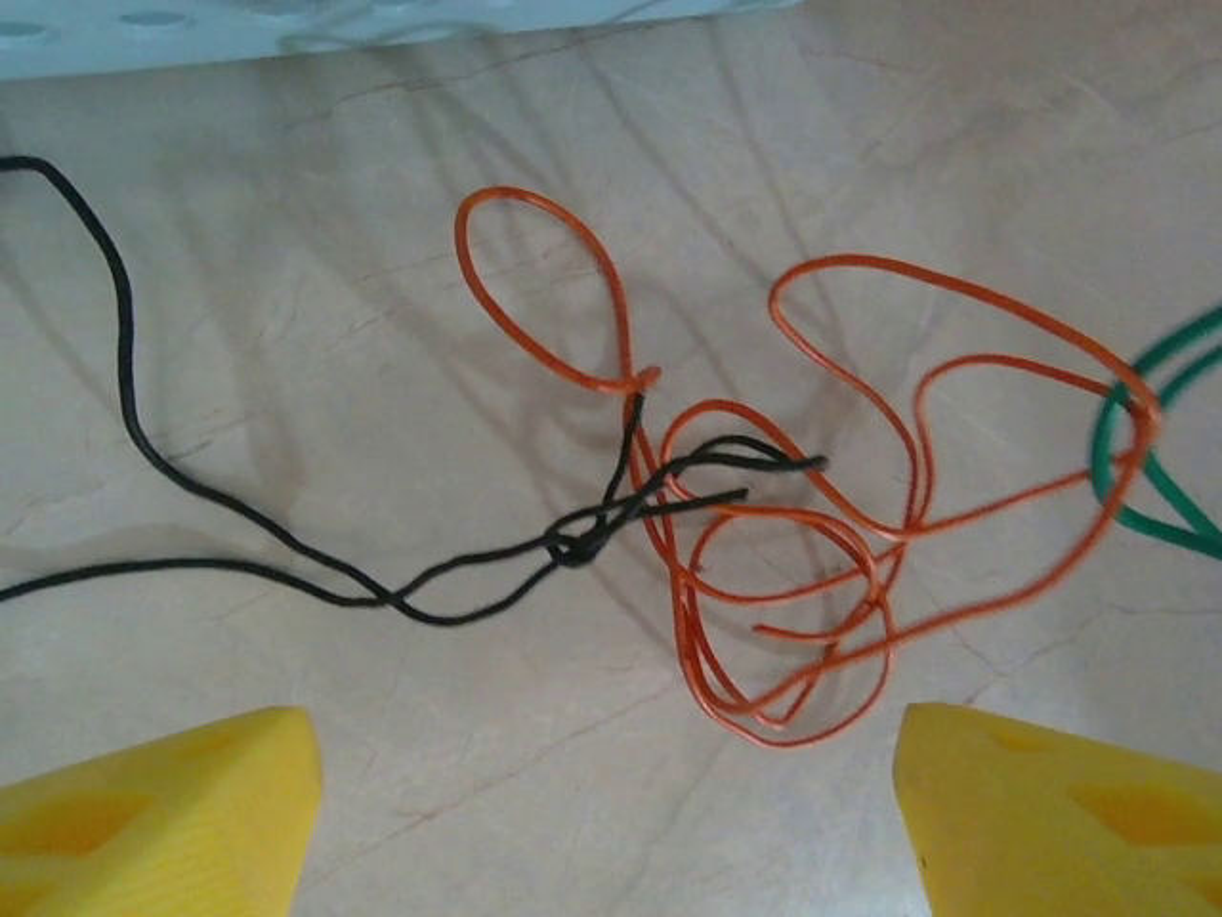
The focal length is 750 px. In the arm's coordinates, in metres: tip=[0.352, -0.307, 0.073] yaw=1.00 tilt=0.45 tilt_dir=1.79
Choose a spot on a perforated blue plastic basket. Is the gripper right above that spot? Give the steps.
Perforated blue plastic basket: pixel (48, 37)
Spot straight below the gripper: (517, 614)
Gap right in the picture: about -0.060 m
Gap up in the picture: about 0.085 m
Picture right, in the arm's axes = (cos(yaw), sin(yaw)) = (cos(1.00), sin(1.00)) = (0.540, 0.841)
Picture up, in the arm's axes = (-sin(yaw), cos(yaw)) = (-0.841, 0.540)
Move = gap right * picture right + gap up * picture up = -0.060 * (0.540, 0.841) + 0.085 * (-0.841, 0.540) = (-0.104, -0.005) m
New position = tip + move = (0.352, -0.307) + (-0.104, -0.005) = (0.248, -0.312) m
Distance to move = sqrt((-0.104)^2 + (-0.005)^2) = 0.104 m
Lined up (within 0.02 m)? 0.104 >= 0.02, so no
